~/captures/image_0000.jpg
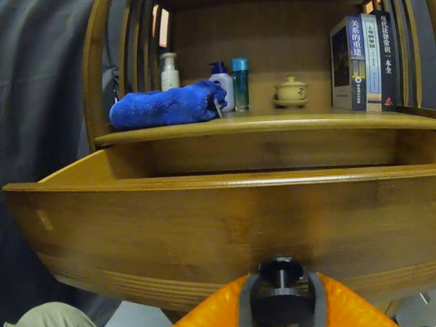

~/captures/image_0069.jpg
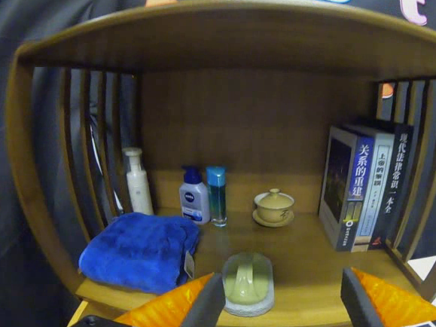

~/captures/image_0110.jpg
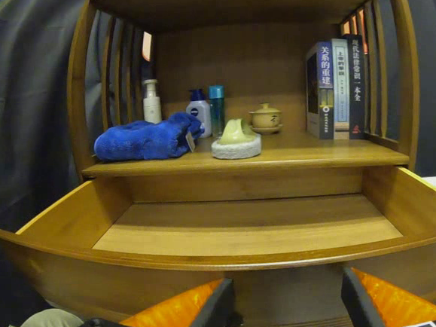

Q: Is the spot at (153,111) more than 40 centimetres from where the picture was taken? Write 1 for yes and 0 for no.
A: 1
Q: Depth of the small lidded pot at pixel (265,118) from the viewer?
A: I'd say 59.0 centimetres.
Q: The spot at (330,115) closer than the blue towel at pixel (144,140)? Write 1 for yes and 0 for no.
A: 0
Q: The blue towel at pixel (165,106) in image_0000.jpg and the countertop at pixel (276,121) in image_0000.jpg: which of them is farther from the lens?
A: I'd go with the blue towel.
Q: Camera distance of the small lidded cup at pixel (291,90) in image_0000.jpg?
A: Close to 53.3 centimetres.
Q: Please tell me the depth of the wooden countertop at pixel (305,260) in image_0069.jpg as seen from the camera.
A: Roughly 38.4 centimetres.
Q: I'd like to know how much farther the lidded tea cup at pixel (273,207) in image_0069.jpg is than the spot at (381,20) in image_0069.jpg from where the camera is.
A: I'd say 34.7 centimetres.
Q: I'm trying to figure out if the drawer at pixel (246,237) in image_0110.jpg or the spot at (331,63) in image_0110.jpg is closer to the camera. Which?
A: The drawer at pixel (246,237) in image_0110.jpg is closer.
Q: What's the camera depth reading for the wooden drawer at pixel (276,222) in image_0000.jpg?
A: Looks like 13.3 centimetres.
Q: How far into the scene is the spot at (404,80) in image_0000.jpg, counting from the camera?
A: Roughly 36.3 centimetres.
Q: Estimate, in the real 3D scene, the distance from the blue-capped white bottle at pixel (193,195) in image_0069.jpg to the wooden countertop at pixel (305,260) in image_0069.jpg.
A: Approximately 26.9 centimetres.
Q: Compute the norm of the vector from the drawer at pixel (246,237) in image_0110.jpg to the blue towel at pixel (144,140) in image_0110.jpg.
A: Around 24.3 centimetres.
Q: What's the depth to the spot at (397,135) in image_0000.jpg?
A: Estimated at 36.4 centimetres.
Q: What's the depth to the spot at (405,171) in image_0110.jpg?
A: That's 27.9 centimetres.
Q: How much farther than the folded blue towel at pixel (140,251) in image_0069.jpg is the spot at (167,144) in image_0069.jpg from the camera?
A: Something like 23.1 centimetres.
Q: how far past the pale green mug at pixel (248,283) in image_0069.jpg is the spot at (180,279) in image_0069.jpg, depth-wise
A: 4.6 centimetres, approximately.
